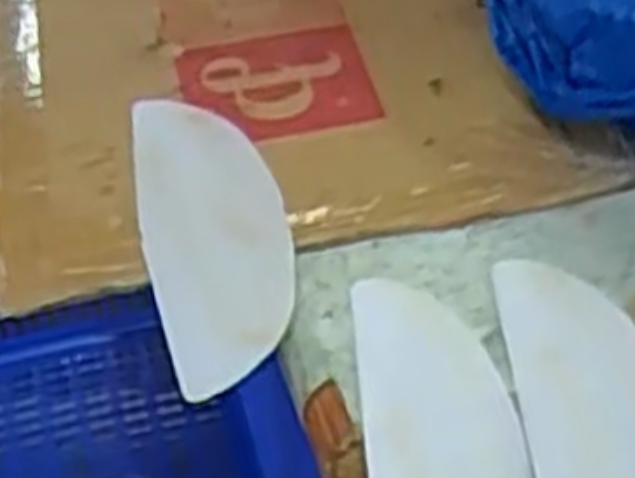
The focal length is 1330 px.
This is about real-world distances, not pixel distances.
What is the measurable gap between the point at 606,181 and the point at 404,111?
0.121 metres

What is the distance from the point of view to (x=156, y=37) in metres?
0.794

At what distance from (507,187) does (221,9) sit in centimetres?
24.8

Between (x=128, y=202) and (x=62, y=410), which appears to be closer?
(x=128, y=202)

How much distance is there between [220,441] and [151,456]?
6.1 cm

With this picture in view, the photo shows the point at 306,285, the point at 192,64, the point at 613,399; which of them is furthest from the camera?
the point at 192,64

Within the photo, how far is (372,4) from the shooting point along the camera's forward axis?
817mm

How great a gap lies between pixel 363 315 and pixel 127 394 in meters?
0.583

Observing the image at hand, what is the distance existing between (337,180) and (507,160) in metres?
0.089

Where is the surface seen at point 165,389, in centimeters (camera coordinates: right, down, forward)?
(-12.9, 12.8, 113.2)

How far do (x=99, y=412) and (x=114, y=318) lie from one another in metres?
0.081

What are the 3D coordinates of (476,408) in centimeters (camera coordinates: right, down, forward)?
(6.8, 7.3, 56.5)

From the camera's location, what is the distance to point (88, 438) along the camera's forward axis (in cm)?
110.3

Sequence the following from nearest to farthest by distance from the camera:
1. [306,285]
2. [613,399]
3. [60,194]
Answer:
[613,399] < [306,285] < [60,194]

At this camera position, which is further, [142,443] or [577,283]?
[142,443]

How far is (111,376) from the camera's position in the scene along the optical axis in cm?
114.0

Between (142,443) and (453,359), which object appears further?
(142,443)

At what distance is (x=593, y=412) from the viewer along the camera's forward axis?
0.563 metres

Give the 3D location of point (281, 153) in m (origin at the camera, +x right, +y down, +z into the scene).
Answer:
(-0.019, -0.045, 0.707)

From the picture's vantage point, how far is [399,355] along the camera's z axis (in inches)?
22.44

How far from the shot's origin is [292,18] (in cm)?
80.6

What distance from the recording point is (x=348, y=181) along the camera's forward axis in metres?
0.683

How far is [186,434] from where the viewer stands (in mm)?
1080
